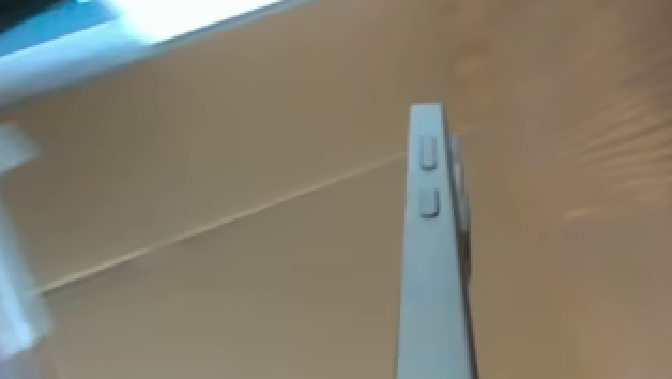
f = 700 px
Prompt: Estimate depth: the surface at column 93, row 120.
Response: around 81.9 cm

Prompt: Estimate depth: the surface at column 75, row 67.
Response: around 82.2 cm

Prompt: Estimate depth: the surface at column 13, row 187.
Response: around 81.6 cm

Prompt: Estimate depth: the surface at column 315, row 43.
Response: around 82.5 cm

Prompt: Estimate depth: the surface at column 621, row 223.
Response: around 54.1 cm

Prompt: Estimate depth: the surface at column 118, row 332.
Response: around 80.6 cm

